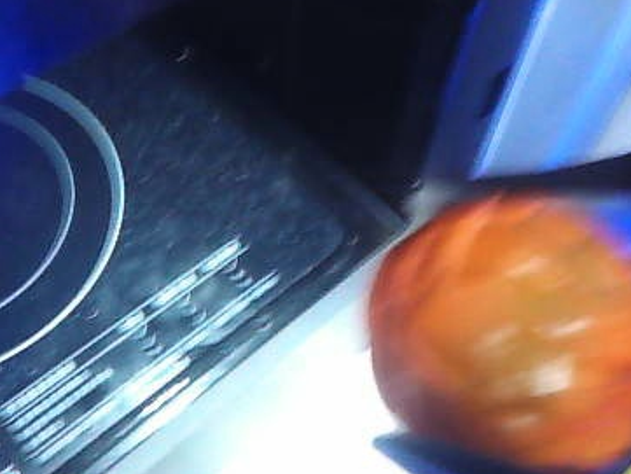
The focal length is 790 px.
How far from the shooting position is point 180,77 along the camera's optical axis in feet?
1.256

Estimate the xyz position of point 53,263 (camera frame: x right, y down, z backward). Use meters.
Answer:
(-0.109, 0.011, -0.325)

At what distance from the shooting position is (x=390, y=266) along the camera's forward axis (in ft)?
0.693

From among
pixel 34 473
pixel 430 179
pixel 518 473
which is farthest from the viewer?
pixel 430 179

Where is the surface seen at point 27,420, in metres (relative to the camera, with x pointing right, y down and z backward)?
(-0.107, 0.068, -0.290)

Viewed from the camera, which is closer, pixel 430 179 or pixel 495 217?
pixel 495 217

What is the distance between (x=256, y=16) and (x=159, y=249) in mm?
106

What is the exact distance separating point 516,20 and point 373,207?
10.7 centimetres

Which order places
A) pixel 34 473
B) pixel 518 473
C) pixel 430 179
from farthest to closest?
pixel 430 179 → pixel 34 473 → pixel 518 473

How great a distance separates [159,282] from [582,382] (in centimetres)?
18.7

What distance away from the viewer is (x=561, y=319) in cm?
18.7

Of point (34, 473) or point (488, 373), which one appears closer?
point (488, 373)

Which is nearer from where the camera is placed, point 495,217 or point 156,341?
point 495,217

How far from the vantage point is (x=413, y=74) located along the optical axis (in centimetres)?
27.8

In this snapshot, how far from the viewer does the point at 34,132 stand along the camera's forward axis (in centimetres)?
36.0

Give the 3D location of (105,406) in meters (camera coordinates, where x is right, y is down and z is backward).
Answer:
(-0.079, 0.064, -0.298)

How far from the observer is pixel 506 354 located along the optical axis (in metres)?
0.184

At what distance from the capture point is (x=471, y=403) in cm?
18.6

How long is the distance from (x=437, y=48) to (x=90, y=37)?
0.160 m

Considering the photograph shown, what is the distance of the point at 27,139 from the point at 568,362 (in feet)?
0.880

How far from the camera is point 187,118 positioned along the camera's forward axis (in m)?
0.370

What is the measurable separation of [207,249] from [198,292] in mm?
21

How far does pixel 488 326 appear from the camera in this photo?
0.186 m
